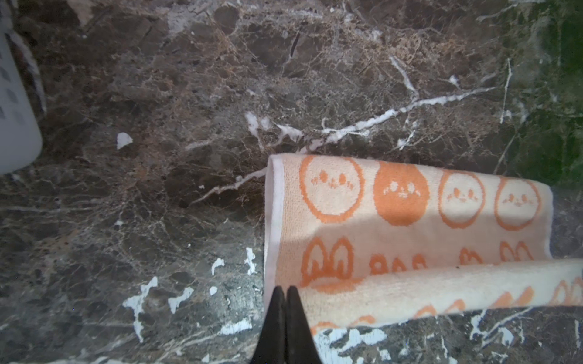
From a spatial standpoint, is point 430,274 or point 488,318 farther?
point 488,318

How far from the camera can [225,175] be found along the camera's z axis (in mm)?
148

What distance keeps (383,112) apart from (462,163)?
0.307ft

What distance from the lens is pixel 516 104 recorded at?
0.195m

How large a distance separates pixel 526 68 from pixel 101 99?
355mm

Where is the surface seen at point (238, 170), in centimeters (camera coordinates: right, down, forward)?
(-3.3, -0.7, 15.0)

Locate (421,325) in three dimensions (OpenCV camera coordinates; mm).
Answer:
(132, 130, 196)

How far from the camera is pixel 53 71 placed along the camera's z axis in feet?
0.404

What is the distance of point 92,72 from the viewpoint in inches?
5.00

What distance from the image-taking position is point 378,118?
0.168 metres

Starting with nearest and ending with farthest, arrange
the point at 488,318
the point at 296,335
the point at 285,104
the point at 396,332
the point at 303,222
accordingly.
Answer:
1. the point at 296,335
2. the point at 303,222
3. the point at 285,104
4. the point at 396,332
5. the point at 488,318

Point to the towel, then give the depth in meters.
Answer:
(410, 220), 0.152 meters

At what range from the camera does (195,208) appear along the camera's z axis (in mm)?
146

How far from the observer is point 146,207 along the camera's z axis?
5.51 inches

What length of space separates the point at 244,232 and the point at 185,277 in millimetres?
51

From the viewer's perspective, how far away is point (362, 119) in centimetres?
16.5

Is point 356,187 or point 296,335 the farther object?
point 356,187

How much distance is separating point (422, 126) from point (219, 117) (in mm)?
169
